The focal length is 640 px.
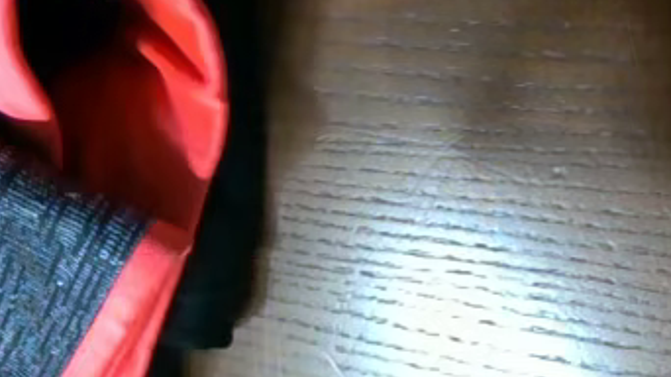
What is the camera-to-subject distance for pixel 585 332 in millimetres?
137

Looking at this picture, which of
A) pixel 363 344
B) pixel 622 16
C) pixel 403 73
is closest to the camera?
pixel 622 16

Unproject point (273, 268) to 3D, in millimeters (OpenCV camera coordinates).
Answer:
(-16, 21, 167)

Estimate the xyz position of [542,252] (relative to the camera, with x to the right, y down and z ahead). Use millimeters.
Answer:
(45, 14, 136)

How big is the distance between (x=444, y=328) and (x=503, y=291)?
0.71 inches

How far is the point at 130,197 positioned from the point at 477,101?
0.247 feet

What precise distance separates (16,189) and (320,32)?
0.229 feet

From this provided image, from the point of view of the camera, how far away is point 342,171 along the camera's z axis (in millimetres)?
151

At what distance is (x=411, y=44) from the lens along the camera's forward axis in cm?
13.7

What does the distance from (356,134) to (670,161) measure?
0.07 metres

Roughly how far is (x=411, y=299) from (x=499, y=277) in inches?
0.90

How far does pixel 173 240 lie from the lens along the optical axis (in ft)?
0.41

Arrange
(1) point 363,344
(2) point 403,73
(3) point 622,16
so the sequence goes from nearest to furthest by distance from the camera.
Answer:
(3) point 622,16
(2) point 403,73
(1) point 363,344

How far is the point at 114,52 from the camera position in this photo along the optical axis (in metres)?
0.14

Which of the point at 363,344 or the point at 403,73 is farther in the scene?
the point at 363,344

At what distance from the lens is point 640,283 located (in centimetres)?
12.9

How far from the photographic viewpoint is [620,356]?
0.14 m

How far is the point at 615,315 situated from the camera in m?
0.13

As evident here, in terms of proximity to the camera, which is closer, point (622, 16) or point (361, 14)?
point (622, 16)

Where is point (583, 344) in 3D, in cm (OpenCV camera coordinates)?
(5.6, 3.5, 13.8)

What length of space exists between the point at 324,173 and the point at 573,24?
0.210 ft

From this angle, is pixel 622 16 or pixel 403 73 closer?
pixel 622 16

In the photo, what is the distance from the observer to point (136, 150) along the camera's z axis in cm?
13.6
